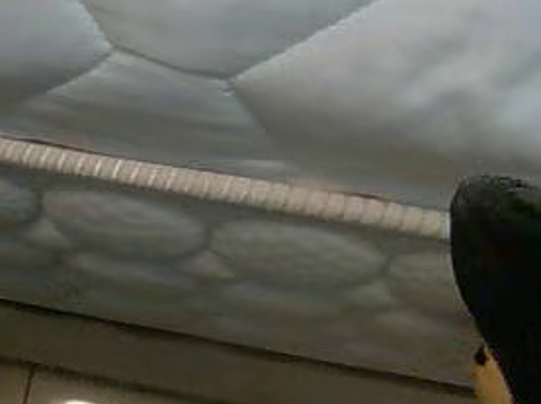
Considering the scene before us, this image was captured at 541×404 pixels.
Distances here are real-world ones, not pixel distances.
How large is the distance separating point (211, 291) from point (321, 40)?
16.8 centimetres

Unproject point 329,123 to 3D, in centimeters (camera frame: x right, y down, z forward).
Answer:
(1.7, -2.4, 24.6)

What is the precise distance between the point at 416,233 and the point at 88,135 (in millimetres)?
117

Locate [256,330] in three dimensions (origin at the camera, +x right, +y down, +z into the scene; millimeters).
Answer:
(-9, 65, 415)

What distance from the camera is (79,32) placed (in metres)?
0.227

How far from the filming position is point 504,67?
23.4cm

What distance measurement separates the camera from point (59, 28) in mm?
226

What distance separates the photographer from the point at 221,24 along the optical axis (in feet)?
0.745

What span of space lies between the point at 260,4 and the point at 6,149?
4.19 inches

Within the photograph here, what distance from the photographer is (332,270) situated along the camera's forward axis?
0.315 metres

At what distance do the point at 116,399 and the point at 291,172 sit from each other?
0.524 meters

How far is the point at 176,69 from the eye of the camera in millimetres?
234

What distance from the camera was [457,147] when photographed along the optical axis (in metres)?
0.248

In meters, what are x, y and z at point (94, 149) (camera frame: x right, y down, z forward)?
(-0.061, -0.018, 0.265)

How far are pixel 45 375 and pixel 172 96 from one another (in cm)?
55.3

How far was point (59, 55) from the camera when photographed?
23.1cm

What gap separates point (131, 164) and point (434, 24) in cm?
11.0

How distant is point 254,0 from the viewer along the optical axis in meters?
0.225
